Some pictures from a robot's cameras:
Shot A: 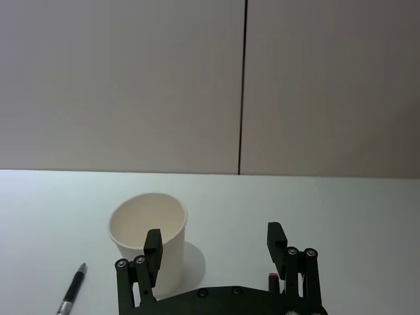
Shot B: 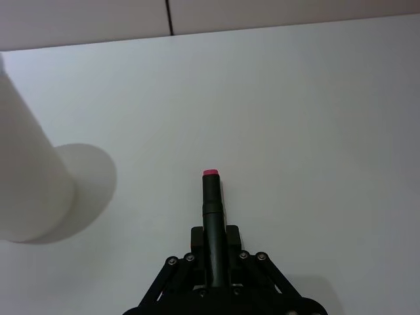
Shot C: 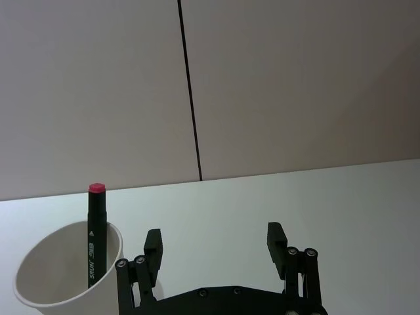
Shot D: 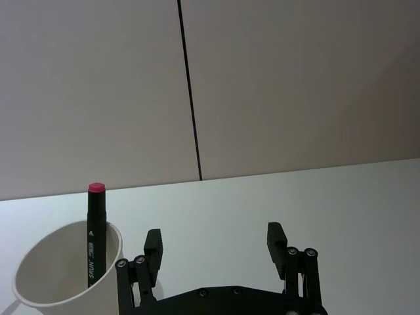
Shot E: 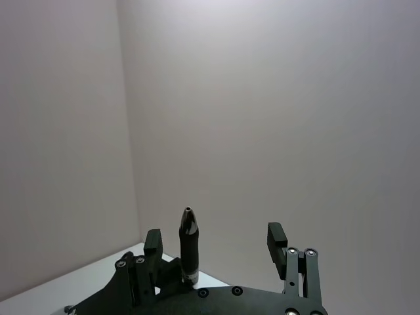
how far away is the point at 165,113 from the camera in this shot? About 31 in from the camera.
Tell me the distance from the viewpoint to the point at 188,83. 28 in, roughly.
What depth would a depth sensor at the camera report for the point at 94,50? It's 32 in away.
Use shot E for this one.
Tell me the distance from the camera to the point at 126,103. About 36 in from the camera.
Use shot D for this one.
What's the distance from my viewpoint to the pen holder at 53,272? Estimated at 10 in.
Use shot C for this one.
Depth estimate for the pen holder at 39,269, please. The camera is 9 in from the pen holder at 39,269.
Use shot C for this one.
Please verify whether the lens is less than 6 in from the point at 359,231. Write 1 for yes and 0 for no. 0
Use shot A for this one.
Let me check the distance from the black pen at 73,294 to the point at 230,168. They're about 13 in apart.
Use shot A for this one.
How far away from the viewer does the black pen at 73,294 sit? Looks like 13 in.
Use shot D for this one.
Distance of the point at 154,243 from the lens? The depth is 6 in.
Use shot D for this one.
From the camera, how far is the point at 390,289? About 12 in.
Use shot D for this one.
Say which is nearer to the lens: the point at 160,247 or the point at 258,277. The nearer one is the point at 160,247.
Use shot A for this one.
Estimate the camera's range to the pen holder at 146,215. About 13 in.
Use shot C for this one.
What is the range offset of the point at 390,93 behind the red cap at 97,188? By about 7 in.
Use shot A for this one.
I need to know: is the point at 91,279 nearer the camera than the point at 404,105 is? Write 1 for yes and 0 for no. 1
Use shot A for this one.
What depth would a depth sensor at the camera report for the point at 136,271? The point at 136,271 sits about 6 in away.
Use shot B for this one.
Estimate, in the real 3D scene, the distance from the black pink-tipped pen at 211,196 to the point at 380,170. Close to 6 in.
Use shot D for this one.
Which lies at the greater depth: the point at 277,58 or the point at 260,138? It would be the point at 260,138.
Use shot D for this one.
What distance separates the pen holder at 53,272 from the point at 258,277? I'd say 9 in.
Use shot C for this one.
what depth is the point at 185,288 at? Its depth is about 12 in.
